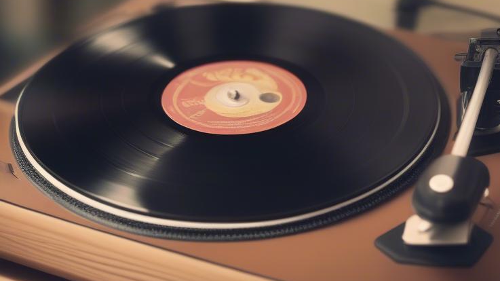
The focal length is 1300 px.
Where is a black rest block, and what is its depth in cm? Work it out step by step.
Position in the image: (435, 252)
Edge pixels: (376, 247), (486, 250)
Size in pixels = sqrt((486 - 376)**2 + (250 - 247)**2) = 110 px
True size ~ 6.8 cm
Depth = focal length * true size / size in pixels = 1300 * 6.8 / 110 = 80.4 cm
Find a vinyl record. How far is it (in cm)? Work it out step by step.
Position in the image: (229, 121)
Edge pixels: (17, 132), (444, 110)
Size in pixels = sqrt((444 - 17)**2 + (132 - 110)**2) = 428 px
True size ~ 30.2 cm
Depth = focal length * true size / size in pixels = 1300 * 30.2 / 428 = 91.7 cm
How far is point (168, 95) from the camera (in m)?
0.962
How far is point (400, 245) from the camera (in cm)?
81.2
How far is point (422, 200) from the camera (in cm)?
77.1
